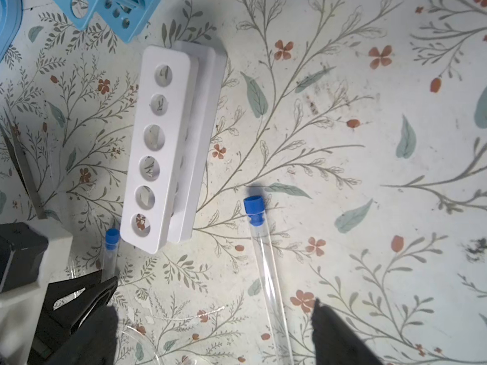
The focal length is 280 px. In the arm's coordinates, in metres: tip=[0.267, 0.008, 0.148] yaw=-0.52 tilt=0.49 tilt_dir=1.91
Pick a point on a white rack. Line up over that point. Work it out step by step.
White rack: pixel (159, 151)
Where the gripper would land: (276, 202)
Offset right in the picture ≈ -0.074 m
Offset up in the picture ≈ 0.041 m
Picture right, in the arm's axes = (cos(yaw), sin(yaw)) = (cos(-0.52), sin(-0.52)) = (0.868, -0.497)
Picture up, in the arm's axes = (-sin(yaw), cos(yaw)) = (0.497, 0.868)
Move = offset right × picture right + offset up × picture up = -0.074 × (0.868, -0.497) + 0.041 × (0.497, 0.868) = (-0.044, 0.072) m
New position = tip + move = (0.267, 0.008) + (-0.044, 0.072) = (0.223, 0.080) m
Distance to move = √((-0.044)² + 0.072²) = 0.084 m
Already lined up (within 0.02 m)? 0.084 ≥ 0.02, so no
